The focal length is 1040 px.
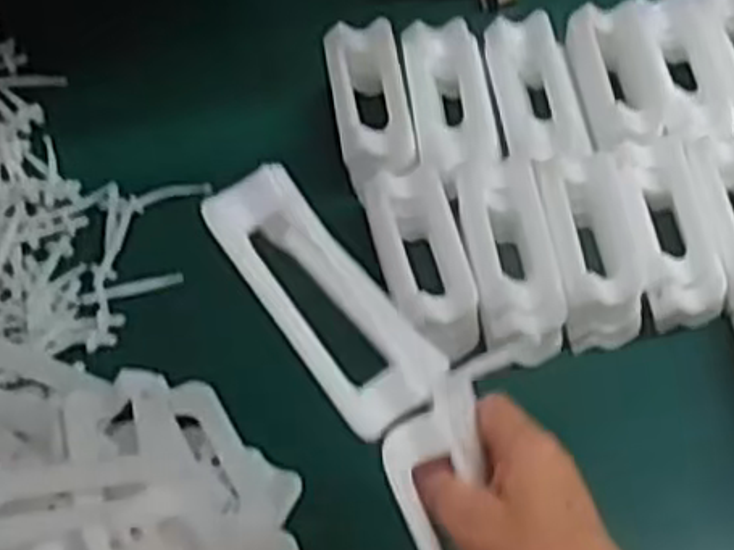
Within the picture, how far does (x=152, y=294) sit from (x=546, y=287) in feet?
0.892

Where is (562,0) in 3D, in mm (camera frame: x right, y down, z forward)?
(167, -234, 873)

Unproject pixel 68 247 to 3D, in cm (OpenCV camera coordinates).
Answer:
(-20.1, -1.9, 76.9)

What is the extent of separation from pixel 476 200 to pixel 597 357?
13.4 centimetres

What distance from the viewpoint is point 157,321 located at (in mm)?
732

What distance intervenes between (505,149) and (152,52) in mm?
381

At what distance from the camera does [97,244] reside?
0.768m

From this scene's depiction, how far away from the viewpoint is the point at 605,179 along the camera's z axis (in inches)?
26.99

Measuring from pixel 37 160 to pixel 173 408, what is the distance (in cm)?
25.5

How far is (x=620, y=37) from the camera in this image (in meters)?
0.769

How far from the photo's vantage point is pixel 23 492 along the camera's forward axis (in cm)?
61.0

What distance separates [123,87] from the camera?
3.199ft

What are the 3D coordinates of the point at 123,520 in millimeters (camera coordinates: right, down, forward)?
(-117, 121, 542)

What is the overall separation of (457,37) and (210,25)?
29.7 cm

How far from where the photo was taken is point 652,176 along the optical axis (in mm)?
701

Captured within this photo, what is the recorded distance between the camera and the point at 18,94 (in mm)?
843

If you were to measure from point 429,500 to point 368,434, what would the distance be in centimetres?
4.3

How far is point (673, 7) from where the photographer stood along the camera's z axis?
2.569 feet
